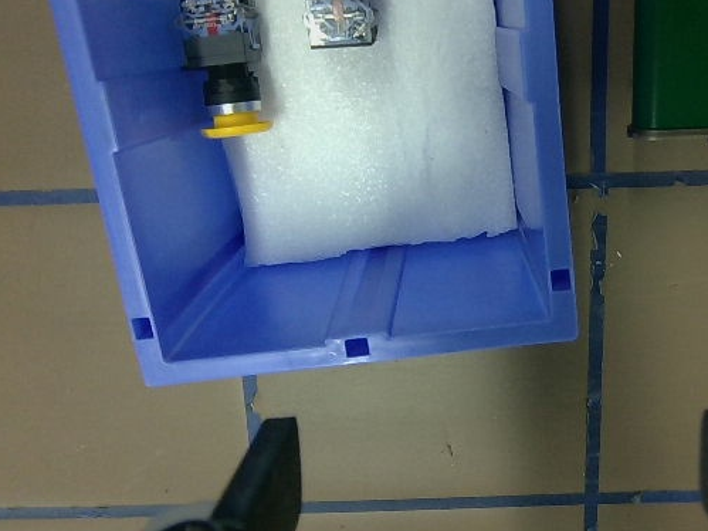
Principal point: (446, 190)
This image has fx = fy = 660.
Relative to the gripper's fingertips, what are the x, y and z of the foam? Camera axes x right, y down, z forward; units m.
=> (-0.048, -0.083, 0.228)
